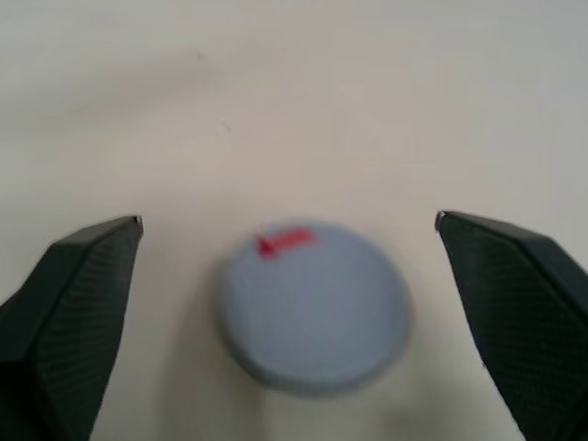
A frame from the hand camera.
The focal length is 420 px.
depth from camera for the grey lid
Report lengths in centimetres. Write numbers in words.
Ten centimetres.
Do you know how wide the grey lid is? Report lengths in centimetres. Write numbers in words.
Five centimetres.
